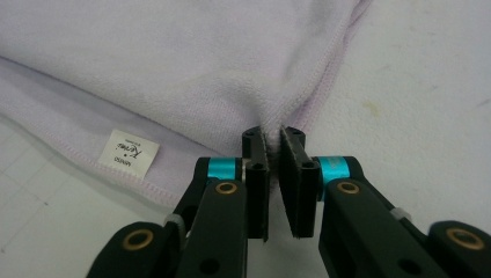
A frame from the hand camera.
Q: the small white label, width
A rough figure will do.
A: It's about 0.02 metres across.
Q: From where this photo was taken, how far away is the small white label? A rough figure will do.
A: I'd say 0.13 metres.
